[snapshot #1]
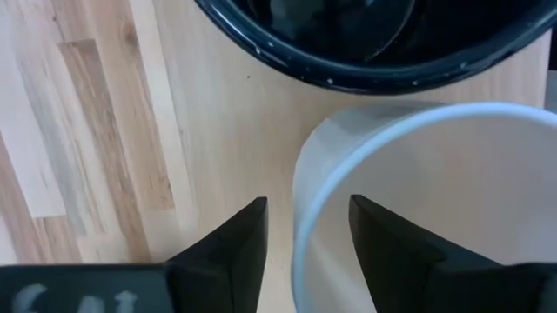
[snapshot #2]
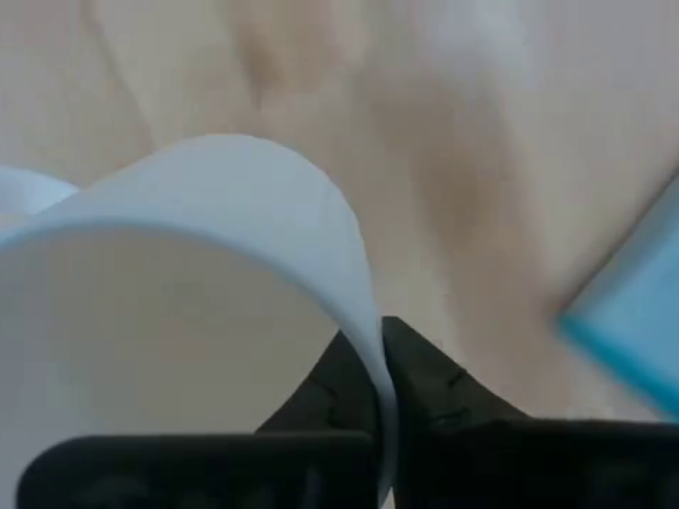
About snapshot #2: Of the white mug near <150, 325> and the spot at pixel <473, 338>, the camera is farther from the spot at pixel <473, 338>.
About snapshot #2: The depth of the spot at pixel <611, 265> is 17.6cm.
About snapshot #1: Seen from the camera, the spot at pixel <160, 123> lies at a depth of 30.4cm.
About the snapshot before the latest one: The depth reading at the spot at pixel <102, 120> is 30.4cm.
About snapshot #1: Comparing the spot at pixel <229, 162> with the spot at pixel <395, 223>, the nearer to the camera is the spot at pixel <395, 223>.
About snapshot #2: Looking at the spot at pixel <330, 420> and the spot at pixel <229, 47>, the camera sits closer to the spot at pixel <330, 420>.
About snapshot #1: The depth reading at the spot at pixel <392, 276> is 7.3cm.
